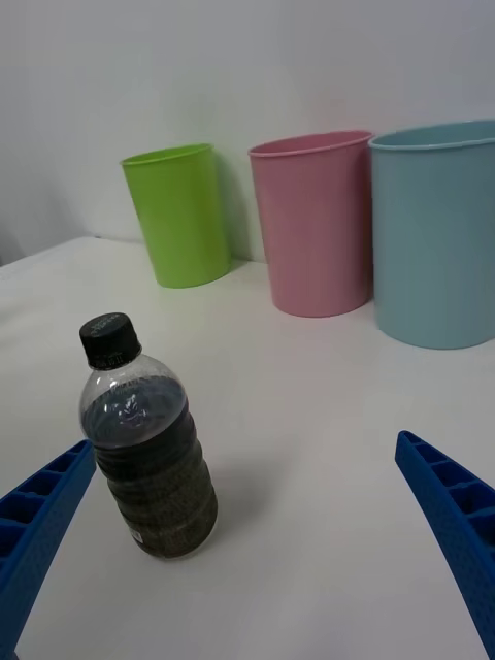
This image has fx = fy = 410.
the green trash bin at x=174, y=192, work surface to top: 22.1 centimetres
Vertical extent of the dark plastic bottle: 18.1 centimetres
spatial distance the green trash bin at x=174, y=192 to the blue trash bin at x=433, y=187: 40.4 centimetres
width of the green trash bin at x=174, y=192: 13.8 centimetres
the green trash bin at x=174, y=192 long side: 26.6 centimetres
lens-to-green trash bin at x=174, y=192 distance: 64.9 centimetres
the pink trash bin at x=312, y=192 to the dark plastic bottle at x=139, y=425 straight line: 36.0 centimetres
